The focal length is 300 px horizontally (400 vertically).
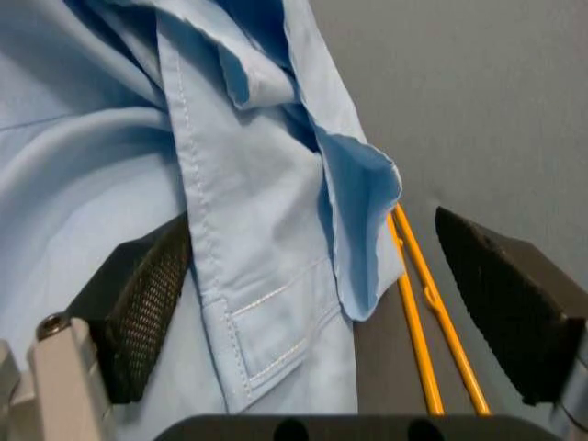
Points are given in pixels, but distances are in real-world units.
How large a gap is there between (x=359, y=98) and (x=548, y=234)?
11.98 inches

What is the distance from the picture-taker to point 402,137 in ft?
1.56

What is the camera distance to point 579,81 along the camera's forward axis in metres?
0.36

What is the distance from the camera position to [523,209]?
39.5 centimetres

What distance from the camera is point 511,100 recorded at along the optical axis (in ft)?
1.29

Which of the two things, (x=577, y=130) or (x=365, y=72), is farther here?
(x=365, y=72)

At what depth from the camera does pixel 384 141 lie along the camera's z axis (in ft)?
1.62

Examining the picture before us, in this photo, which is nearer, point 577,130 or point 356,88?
point 577,130

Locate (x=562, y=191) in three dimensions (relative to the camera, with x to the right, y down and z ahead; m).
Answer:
(0.343, -0.029, 0.372)

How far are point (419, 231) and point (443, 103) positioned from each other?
0.486 ft

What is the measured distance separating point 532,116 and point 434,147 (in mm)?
120

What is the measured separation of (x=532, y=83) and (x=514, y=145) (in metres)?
0.06

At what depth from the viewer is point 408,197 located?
0.48 m

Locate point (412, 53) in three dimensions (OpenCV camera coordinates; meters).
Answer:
(0.187, -0.196, 0.459)

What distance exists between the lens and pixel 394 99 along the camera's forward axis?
47.8 cm

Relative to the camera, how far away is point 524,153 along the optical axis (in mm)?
391
